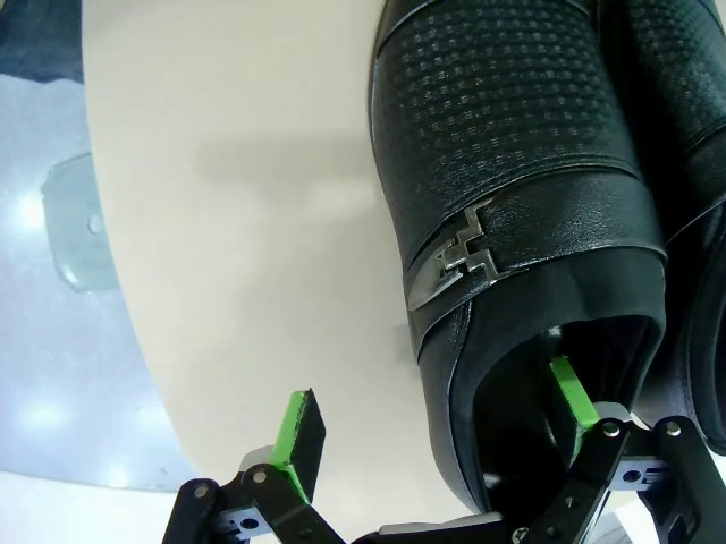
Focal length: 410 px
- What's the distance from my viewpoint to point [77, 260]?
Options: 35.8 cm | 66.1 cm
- 66.1 cm
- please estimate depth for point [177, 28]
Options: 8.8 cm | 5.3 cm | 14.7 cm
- 14.7 cm
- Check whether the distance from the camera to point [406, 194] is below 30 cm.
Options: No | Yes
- Yes
